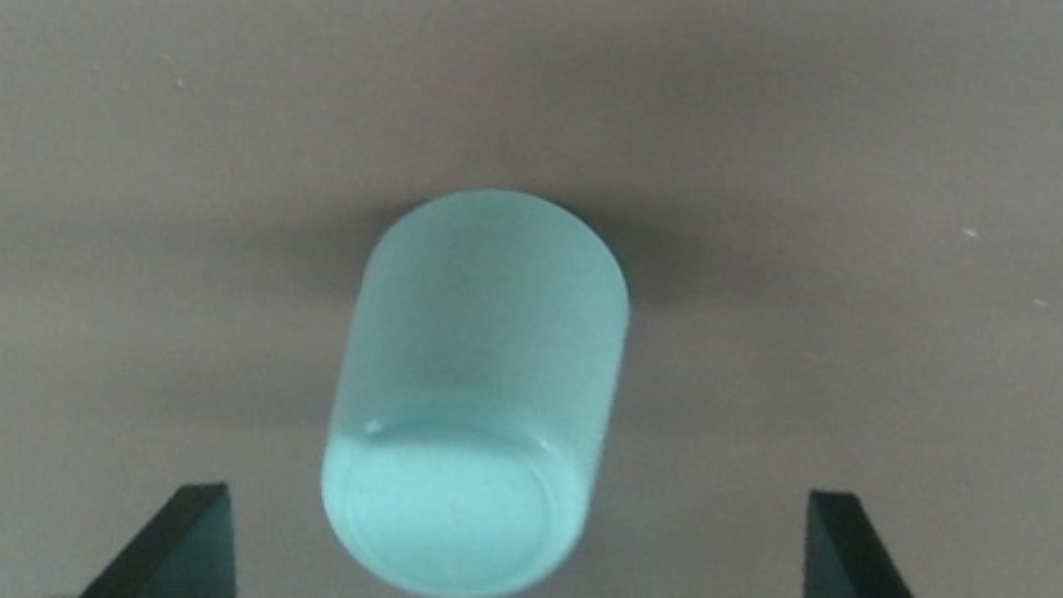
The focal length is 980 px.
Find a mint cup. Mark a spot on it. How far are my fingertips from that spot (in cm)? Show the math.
Where the fingertips would meet: pixel (530, 513), depth ≈ 16.4 cm
Mint cup: pixel (491, 312), depth ≈ 21.8 cm
Forward = object depth - fingertip depth = 21.8 - 16.4 = 5.4 cm
Right of the fingertips ≈ -1.2 cm
Down from the fingertips ≈ -2.5 cm
Straight-line distance = √(forward² + right² + down²) = √(5.4² + (-1.2)² + (-2.5)²) = 6.1 cm
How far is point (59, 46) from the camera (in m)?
0.252
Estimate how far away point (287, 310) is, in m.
0.281
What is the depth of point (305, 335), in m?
0.285
